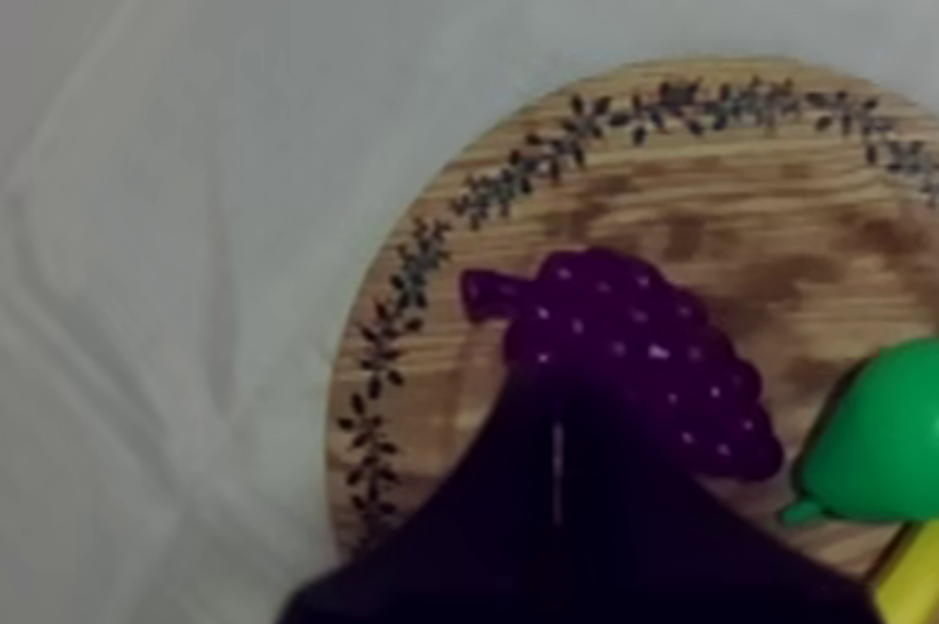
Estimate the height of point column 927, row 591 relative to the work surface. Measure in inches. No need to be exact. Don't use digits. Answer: One inch
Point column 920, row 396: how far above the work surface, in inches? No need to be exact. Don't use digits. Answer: Two inches
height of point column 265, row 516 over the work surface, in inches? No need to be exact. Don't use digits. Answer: Zero inches
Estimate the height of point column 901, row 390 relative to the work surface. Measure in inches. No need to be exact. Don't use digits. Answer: Two inches
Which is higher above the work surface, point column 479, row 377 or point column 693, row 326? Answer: Point column 693, row 326
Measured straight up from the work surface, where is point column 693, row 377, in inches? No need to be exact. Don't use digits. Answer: Two inches
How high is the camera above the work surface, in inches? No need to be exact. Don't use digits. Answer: Fifteen inches
